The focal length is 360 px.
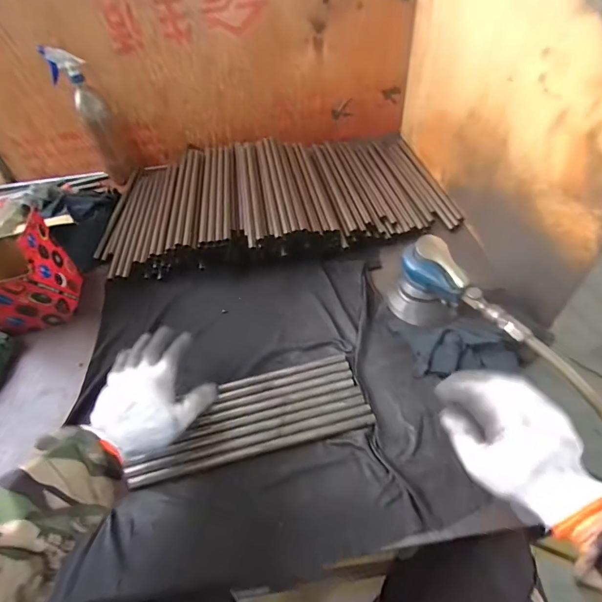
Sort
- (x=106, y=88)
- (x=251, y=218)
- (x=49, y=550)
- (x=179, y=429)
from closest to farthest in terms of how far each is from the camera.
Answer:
1. (x=49, y=550)
2. (x=179, y=429)
3. (x=251, y=218)
4. (x=106, y=88)

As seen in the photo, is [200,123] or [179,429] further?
[200,123]

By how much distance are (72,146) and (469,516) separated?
4.082ft

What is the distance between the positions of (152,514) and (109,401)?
14.4cm

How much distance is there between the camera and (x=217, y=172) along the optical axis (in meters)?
0.79

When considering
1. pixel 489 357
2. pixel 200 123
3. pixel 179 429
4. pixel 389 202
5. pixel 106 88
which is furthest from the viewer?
pixel 200 123

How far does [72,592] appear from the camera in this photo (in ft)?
1.24

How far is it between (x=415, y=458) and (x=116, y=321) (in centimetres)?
52.4

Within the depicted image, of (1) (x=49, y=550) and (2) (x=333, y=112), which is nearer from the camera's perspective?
(1) (x=49, y=550)

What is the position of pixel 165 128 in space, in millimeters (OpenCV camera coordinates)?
(-354, -450, 936)

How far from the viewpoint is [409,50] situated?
84.3 centimetres

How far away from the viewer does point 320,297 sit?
0.63 meters

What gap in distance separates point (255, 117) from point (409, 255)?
0.63m

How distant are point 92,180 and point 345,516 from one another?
1.02 meters

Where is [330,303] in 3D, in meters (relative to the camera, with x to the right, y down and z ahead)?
(0.050, 0.005, 0.617)

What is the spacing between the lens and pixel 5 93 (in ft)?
2.80

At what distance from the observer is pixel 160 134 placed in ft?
3.09

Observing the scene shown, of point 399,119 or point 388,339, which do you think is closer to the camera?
point 388,339

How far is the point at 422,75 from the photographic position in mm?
808

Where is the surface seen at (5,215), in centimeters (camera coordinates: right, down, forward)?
(-66.8, -19.3, 81.0)

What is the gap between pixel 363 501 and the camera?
0.42 metres

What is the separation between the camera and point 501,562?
1.408 ft

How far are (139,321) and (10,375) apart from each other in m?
0.20
